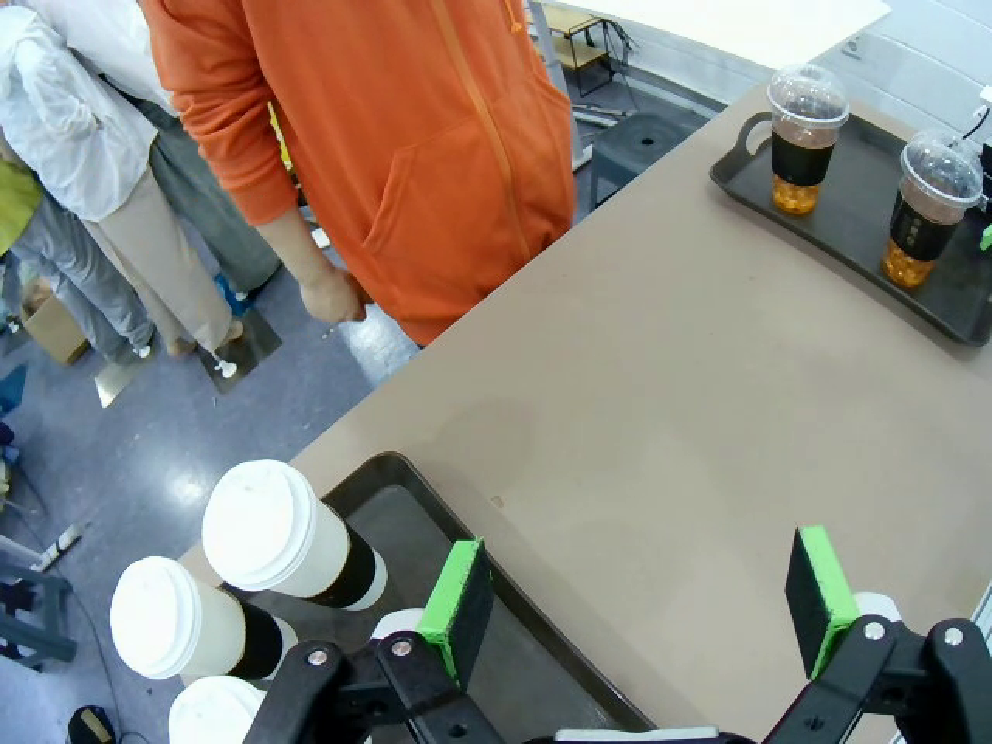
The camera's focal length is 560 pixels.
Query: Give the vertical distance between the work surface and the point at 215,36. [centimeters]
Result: 34.7 centimeters.
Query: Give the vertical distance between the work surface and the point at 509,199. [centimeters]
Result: 3.9 centimeters.
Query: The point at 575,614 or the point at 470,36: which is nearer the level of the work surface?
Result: The point at 575,614.
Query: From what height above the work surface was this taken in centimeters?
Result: 46.7 centimeters.
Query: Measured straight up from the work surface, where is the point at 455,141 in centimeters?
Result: 13.9 centimeters.
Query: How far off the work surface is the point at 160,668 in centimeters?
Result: 16.7 centimeters.
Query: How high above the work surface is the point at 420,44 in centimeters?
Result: 25.3 centimeters.
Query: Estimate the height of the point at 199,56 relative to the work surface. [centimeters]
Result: 33.7 centimeters.
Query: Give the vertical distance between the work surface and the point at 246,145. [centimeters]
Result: 22.0 centimeters.
